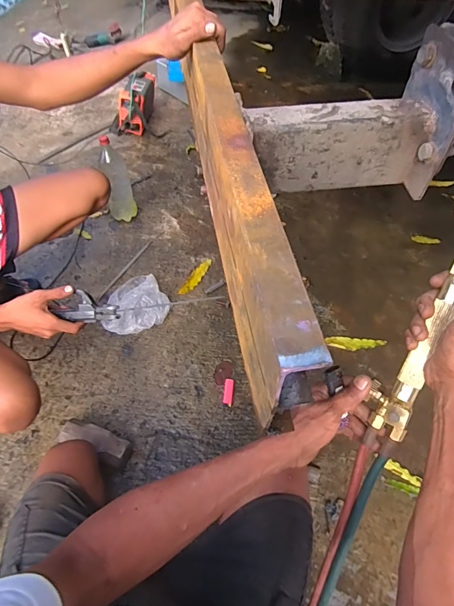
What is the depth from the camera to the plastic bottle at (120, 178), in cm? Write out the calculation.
Opposite edges: (103, 135), (127, 222)
Real size across the view ≈ 31.6 cm
Size in pixels = √((127 − 103)² + (222 − 135)²) = 90 px
Focal length ≈ 360 px
Depth = focal length × real size / size in pixels = 360 × 31.6 / 90 = 126.4 cm
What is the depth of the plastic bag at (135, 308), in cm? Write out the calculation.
Opposite edges: (106, 304), (169, 304)
Real size across the view ≈ 19.5 cm
Size in pixels = 169 − 106 = 63 px
Depth = focal length × real size / size in pixels = 360 × 19.5 / 63 = 111.4 cm
